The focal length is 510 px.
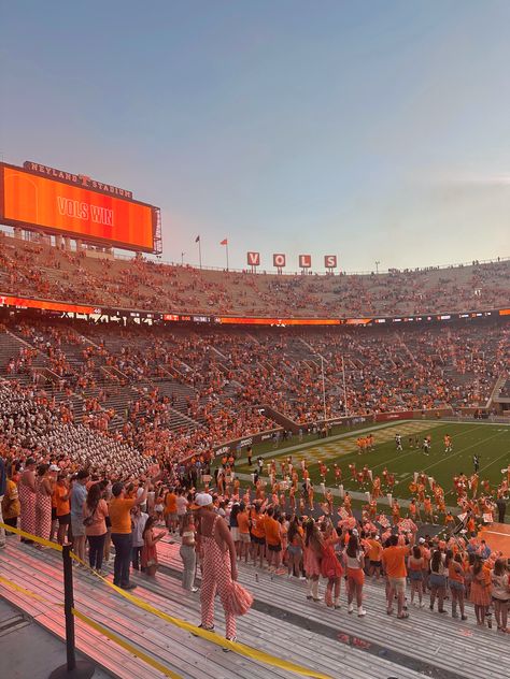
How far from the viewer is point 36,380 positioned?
1211 inches

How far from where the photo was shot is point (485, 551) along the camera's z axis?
10.6 meters

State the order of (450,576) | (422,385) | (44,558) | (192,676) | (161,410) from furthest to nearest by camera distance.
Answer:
(422,385), (161,410), (450,576), (44,558), (192,676)

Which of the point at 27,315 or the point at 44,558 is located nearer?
the point at 44,558

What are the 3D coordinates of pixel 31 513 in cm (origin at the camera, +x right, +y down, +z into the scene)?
(-377, 294, 862)

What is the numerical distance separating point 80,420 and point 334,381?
3053cm

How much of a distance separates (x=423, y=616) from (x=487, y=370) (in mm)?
49755

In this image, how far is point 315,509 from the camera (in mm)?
20984

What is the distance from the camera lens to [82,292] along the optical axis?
44125 mm

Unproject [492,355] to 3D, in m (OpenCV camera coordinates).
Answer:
(26.15, 1.72, 56.25)

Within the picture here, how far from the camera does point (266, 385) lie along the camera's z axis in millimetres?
46469

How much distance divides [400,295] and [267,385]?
32727 mm

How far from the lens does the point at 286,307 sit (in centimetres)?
6481

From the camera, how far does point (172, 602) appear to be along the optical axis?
6680 millimetres

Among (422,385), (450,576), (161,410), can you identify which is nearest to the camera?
(450,576)

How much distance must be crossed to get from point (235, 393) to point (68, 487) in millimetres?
33720

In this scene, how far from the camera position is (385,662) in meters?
5.54

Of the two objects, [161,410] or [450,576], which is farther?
[161,410]

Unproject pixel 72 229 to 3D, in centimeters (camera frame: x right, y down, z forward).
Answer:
(-1780, -1076, 4981)

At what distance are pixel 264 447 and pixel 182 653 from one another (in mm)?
30588

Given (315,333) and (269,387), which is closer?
(269,387)

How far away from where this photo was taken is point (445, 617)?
29.4 feet

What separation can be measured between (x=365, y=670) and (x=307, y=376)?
46.4 m
